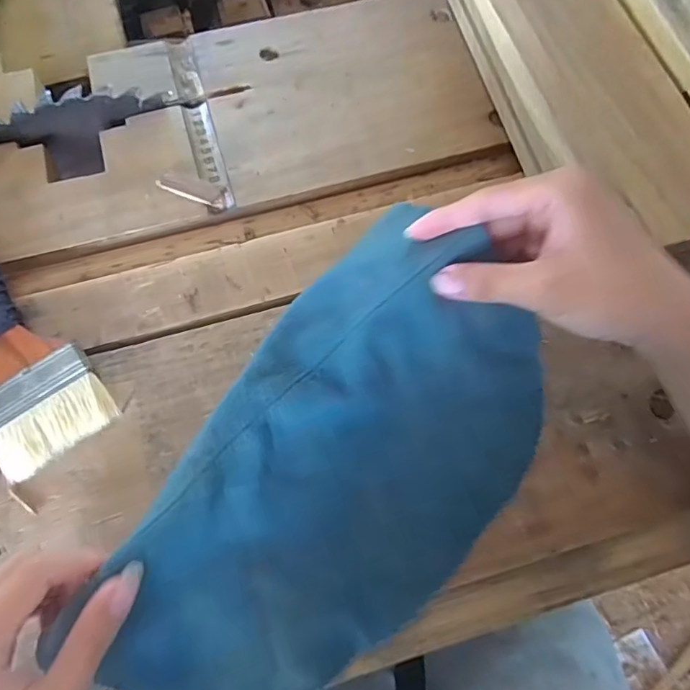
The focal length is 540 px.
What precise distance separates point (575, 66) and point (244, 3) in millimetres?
436

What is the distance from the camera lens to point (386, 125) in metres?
0.45

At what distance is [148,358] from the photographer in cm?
36.5

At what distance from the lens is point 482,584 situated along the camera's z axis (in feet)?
1.14

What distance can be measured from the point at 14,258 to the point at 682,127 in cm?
46.0

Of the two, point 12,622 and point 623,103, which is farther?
point 623,103

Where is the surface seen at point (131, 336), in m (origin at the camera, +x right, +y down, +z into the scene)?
(-0.152, -0.006, 0.367)

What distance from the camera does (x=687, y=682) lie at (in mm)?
1183

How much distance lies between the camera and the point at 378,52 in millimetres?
477

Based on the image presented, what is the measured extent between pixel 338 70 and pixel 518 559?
408 mm

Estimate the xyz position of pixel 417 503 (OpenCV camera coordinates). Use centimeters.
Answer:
(4.2, 9.5, 33.9)

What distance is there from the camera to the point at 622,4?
378 millimetres

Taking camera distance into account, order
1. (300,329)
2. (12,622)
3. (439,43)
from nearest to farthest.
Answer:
1. (12,622)
2. (300,329)
3. (439,43)

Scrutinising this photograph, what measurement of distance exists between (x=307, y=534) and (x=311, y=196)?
0.25 metres

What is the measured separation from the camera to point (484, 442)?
1.133 ft

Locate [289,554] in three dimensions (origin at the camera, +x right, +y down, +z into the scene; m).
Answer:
(-0.034, 0.119, 0.316)

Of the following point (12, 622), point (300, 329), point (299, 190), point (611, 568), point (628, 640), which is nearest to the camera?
point (12, 622)

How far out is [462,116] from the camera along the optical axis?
457 mm

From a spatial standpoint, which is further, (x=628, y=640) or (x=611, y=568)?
(x=628, y=640)

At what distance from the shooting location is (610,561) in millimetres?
371

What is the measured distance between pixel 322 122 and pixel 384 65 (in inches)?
3.54

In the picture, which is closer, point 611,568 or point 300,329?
point 300,329

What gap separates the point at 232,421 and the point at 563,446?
21.8 cm
